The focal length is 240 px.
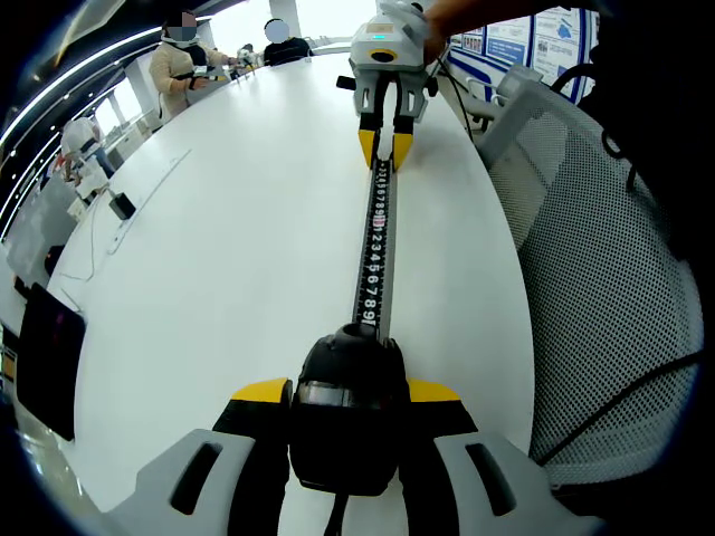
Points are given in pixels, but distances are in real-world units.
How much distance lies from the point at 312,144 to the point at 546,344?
1.327 feet

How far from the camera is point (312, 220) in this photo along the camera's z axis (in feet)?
0.79

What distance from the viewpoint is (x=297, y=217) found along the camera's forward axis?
0.25 meters

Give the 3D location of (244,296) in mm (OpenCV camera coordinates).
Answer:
(-99, 23, 201)

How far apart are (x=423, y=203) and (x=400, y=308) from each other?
0.13m

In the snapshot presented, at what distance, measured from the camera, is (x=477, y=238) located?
21.6cm

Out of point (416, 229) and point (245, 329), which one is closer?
point (245, 329)

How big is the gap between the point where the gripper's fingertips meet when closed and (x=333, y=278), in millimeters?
105

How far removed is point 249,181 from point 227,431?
31.6 cm

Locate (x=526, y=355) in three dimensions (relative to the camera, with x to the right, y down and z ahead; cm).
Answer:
(15.0, 7.2, 15.2)

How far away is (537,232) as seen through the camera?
0.671 ft

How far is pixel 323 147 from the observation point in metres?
0.32

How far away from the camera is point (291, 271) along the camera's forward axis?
8.30 inches

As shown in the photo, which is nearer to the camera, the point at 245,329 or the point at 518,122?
the point at 245,329

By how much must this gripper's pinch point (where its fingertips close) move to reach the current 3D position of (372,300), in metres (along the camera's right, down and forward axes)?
(0.013, -0.035, 0.072)

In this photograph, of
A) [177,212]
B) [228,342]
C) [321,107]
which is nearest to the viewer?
[228,342]

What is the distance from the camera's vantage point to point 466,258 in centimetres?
20.5

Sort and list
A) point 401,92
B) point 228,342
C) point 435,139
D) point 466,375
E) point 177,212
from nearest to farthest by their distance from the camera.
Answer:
point 466,375, point 228,342, point 401,92, point 177,212, point 435,139

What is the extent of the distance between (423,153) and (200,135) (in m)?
0.57

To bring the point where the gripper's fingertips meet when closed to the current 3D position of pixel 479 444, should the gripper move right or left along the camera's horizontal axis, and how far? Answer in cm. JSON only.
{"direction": "right", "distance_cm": 3.6}

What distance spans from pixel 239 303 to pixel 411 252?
0.540 ft

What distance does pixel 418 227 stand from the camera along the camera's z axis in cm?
22.7

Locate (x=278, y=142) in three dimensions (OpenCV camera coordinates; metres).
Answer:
(-0.127, -0.224, 0.353)

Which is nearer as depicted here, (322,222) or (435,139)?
(322,222)

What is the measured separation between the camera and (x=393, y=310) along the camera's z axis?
0.19 metres

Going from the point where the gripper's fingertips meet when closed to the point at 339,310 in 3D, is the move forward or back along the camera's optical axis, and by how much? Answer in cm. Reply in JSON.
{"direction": "forward", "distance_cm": 7.3}

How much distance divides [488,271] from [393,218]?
10.9cm
